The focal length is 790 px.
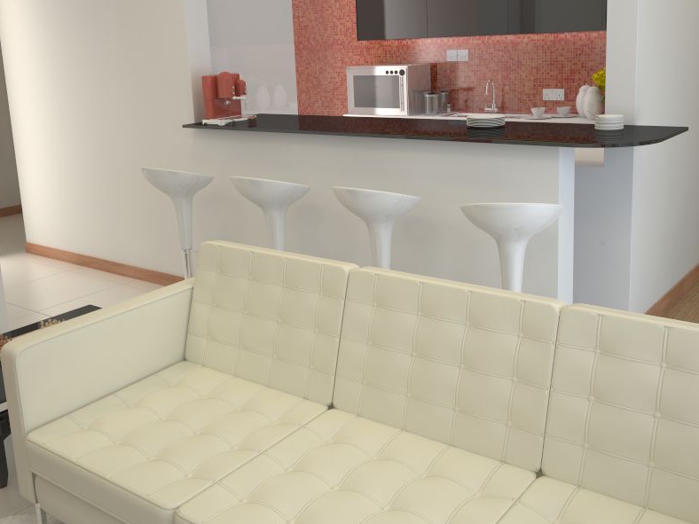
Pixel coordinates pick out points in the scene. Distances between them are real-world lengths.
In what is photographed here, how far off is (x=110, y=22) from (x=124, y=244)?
165 cm

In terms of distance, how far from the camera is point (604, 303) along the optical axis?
4.42 metres

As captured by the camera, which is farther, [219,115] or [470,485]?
[219,115]

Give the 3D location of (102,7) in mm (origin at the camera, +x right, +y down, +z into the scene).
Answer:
(-1770, -1820, 5484)

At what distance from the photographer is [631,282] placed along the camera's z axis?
4.30 meters

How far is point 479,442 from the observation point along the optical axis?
247cm

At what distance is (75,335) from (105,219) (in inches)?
133

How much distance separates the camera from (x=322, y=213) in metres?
4.69

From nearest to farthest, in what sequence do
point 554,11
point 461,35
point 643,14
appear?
point 643,14 → point 554,11 → point 461,35

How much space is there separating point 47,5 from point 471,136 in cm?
377

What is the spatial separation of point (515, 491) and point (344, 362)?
765 mm

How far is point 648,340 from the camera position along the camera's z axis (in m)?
2.18

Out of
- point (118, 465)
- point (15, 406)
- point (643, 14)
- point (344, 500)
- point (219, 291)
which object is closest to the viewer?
point (344, 500)

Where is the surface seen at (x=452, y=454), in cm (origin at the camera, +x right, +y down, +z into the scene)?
(32, 59, 248)

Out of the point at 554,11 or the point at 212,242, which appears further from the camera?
the point at 554,11

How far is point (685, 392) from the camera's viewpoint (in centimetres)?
212

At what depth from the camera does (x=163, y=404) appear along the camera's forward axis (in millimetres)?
2914

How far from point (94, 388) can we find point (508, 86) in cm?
520

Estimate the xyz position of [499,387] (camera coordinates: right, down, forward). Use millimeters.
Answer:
(458, 382, 2438)

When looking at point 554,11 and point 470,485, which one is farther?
point 554,11

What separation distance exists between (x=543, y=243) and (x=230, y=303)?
1.61 metres

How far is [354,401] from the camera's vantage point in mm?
2762

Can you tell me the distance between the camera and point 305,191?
433 centimetres
